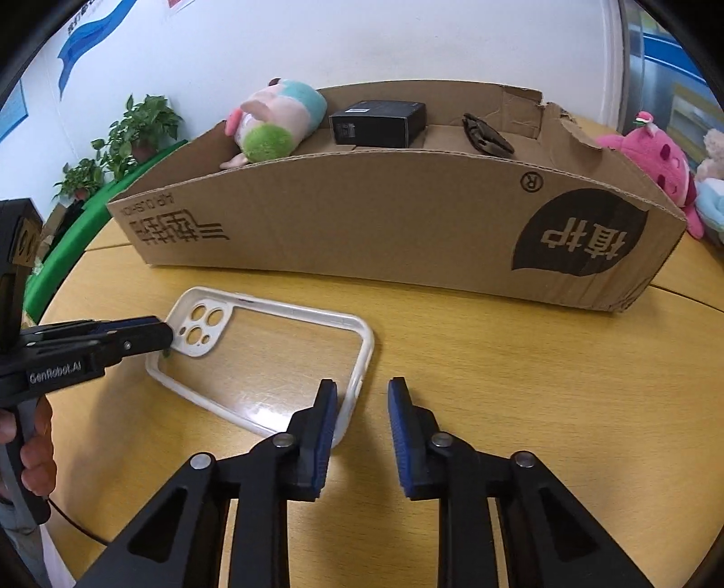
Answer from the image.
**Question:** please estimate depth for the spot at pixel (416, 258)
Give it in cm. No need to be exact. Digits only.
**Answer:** 14

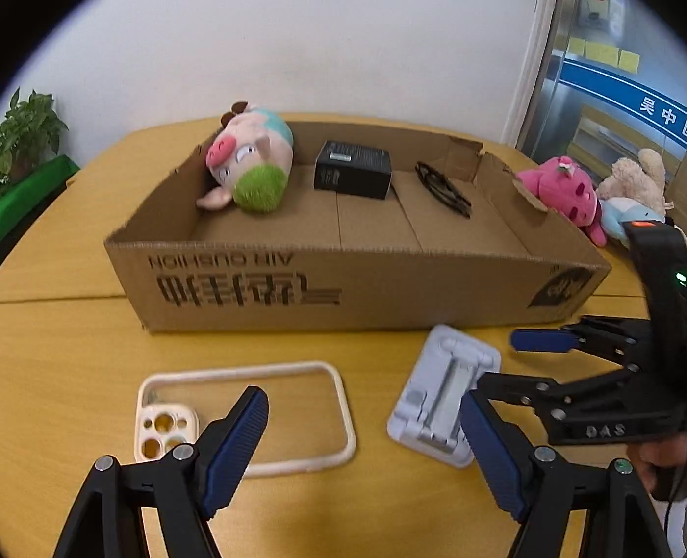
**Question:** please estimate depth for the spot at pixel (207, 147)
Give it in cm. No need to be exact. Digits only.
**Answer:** 32

